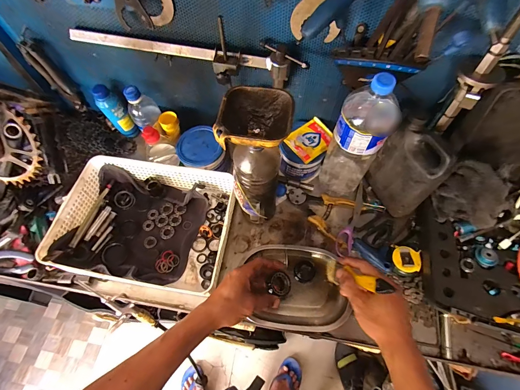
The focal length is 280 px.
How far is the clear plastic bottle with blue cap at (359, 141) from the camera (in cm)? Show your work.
Opposite edges: (395, 78), (321, 188)
Real size ≈ 25.1 cm
Size in the image = √((395 − 321)² + (188 − 78)²) = 133 px
Depth = focal length × real size / size in the image = 280 × 25.1 / 133 = 52.8 cm
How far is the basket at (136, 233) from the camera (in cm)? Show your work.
Opposite edges: (56, 213), (226, 238)
Real size ≈ 36.0 cm
Size in the image = √((226 − 56)² + (238 − 213)²) = 172 px
Depth = focal length × real size / size in the image = 280 × 36.0 / 172 = 58.6 cm
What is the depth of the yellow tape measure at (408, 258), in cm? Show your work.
Opposite edges: (392, 260), (421, 260)
Real size ≈ 6.0 cm
Size in the image = 421 − 392 = 29 px
Depth = focal length × real size / size in the image = 280 × 6.0 / 29 = 57.9 cm
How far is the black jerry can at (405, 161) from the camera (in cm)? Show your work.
Opposite edges: (439, 136), (378, 198)
Real size ≈ 17.7 cm
Size in the image = √((439 − 378)² + (198 − 136)²) = 87 px
Depth = focal length × real size / size in the image = 280 × 17.7 / 87 = 57.0 cm
